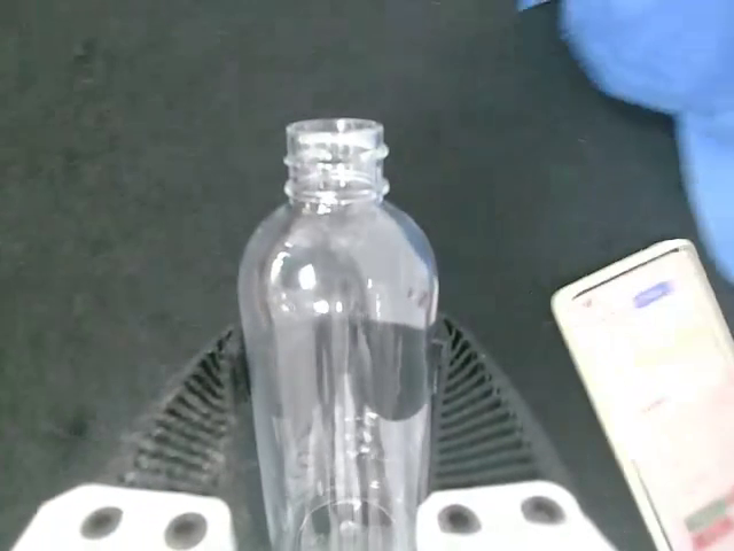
Between the point at x=574, y=157 and the point at x=169, y=265, the more distant from the lens is the point at x=574, y=157.
The point at x=637, y=262 has a depth from the camera of 250 millimeters.
As the crow flies, the point at x=498, y=229 to the point at x=574, y=157 is 54 millimeters.
Along the camera's viewing axis, the point at x=498, y=229 is 244 millimeters out.
Judging by eye, the point at x=696, y=490 is 241 millimeters from the camera.
